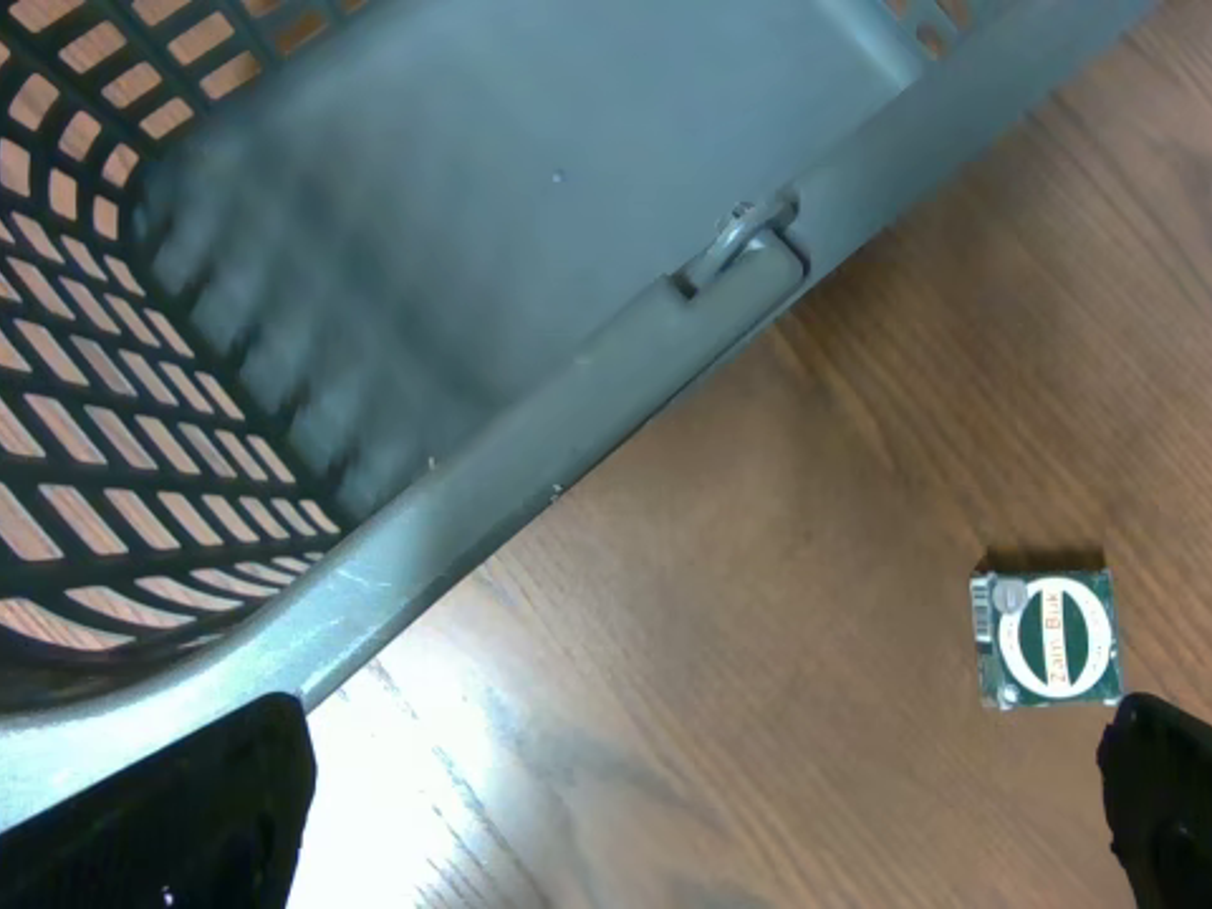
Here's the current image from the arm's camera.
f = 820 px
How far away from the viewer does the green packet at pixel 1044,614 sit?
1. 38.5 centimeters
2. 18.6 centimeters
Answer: 1
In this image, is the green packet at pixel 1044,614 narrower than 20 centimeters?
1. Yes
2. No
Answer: 1
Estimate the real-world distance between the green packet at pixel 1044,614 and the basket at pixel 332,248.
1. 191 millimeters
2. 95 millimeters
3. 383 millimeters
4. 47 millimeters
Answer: 3
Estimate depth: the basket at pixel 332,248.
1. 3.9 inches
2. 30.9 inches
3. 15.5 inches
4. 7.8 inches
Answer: 3
